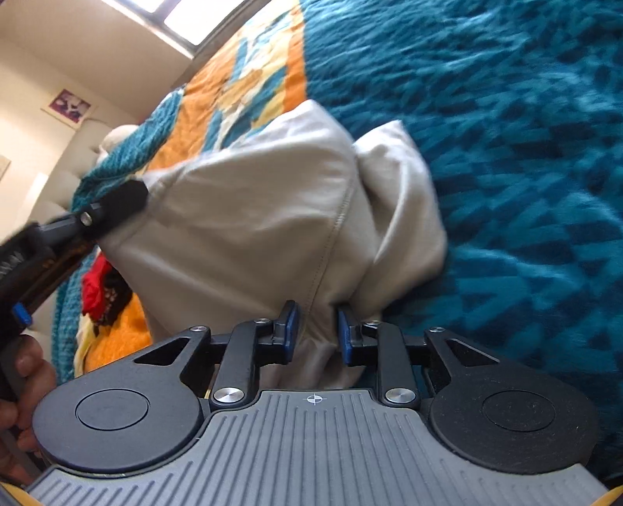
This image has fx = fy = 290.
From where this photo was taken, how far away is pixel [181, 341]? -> 8.0 centimeters
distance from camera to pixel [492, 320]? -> 11.4 centimeters
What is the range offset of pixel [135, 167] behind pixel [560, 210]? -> 108.9 centimeters
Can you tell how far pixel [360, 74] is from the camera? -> 30.3 centimeters
